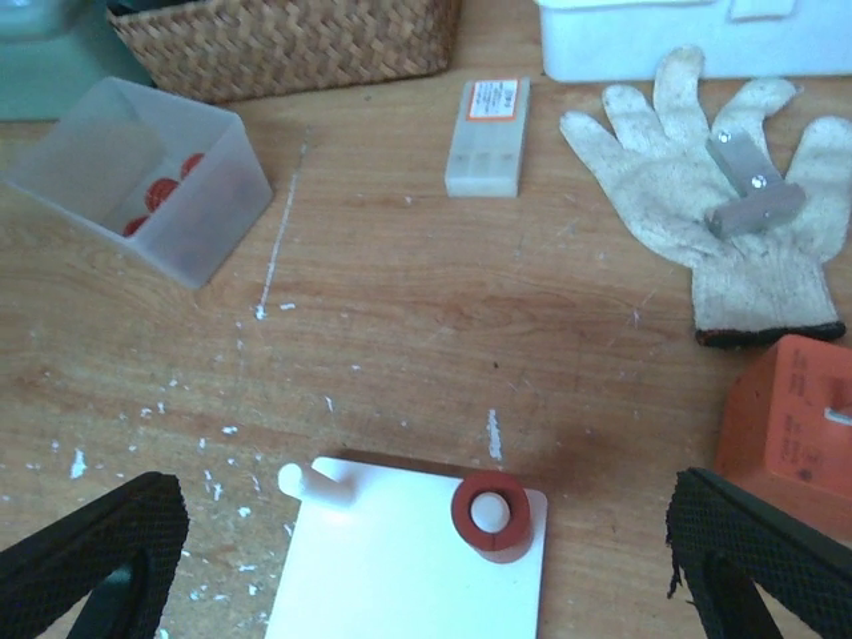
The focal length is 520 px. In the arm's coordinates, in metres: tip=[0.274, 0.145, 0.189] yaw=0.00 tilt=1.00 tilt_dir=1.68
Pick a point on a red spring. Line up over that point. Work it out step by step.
Red spring: pixel (489, 517)
Going straight down, the gripper lands at: (484, 555)
Offset right in the image ≈ 0.003 m
Offset up in the image ≈ 0.012 m
Image right, in the arm's axes = (cos(yaw), sin(yaw)) = (cos(0.00), sin(0.00)) = (1.000, 0.000)
Image up, in the arm's axes = (-sin(yaw), cos(yaw)) = (0.000, 1.000)
Move = offset right × image right + offset up × image up = 0.003 × (1.000, 0.000) + 0.012 × (0.000, 1.000) = (0.003, 0.012) m
New position = tip + move = (0.274, 0.145) + (0.003, 0.012) = (0.277, 0.157) m
Length of the move = √(0.003² + 0.012²) = 0.012 m
Lined up before the move (within 0.02 m)? 0.012 < 0.02, so yes
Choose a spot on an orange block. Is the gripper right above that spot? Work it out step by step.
Orange block: pixel (791, 412)
Going straight down, the gripper lands at: (484, 555)
Offset right in the image ≈ 0.119 m
Offset up in the image ≈ 0.048 m
Image right, in the arm's axes = (cos(yaw), sin(yaw)) = (cos(0.00), sin(0.00)) = (1.000, 0.000)
Image up, in the arm's axes = (-sin(yaw), cos(yaw)) = (0.000, 1.000)
Move = offset right × image right + offset up × image up = 0.119 × (1.000, 0.000) + 0.048 × (0.000, 1.000) = (0.119, 0.048) m
New position = tip + move = (0.274, 0.145) + (0.119, 0.048) = (0.393, 0.193) m
Length of the move = √(0.119² + 0.048²) = 0.128 m
Lined up (within 0.02 m)? 0.128 ≥ 0.02, so no
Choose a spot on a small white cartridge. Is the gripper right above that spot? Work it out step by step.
Small white cartridge: pixel (485, 136)
Going straight down, the gripper lands at: (484, 555)
Offset right in the image ≈ 0.012 m
Offset up in the image ≈ 0.264 m
Image right, in the arm's axes = (cos(yaw), sin(yaw)) = (cos(0.00), sin(0.00)) = (1.000, 0.000)
Image up, in the arm's axes = (-sin(yaw), cos(yaw)) = (0.000, 1.000)
Move = offset right × image right + offset up × image up = 0.012 × (1.000, 0.000) + 0.264 × (0.000, 1.000) = (0.012, 0.264) m
New position = tip + move = (0.274, 0.145) + (0.012, 0.264) = (0.286, 0.409) m
Length of the move = √(0.012² + 0.264²) = 0.264 m
Lined up (within 0.02 m)? 0.264 ≥ 0.02, so no
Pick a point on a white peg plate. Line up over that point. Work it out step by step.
White peg plate: pixel (400, 585)
Going straight down, the gripper lands at: (484, 555)
Offset right in the image ≈ -0.043 m
Offset up in the image ≈ -0.007 m
Image right, in the arm's axes = (cos(yaw), sin(yaw)) = (cos(0.00), sin(0.00)) = (1.000, 0.000)
Image up, in the arm's axes = (-sin(yaw), cos(yaw)) = (0.000, 1.000)
Move = offset right × image right + offset up × image up = -0.043 × (1.000, 0.000) + (-0.007) × (0.000, 1.000) = (-0.043, -0.007) m
New position = tip + move = (0.274, 0.145) + (-0.043, -0.007) = (0.231, 0.138) m
Length of the move = √((-0.043)² + (-0.007)²) = 0.044 m
Lined up before the move (within 0.02 m)? 0.044 ≥ 0.02, so no
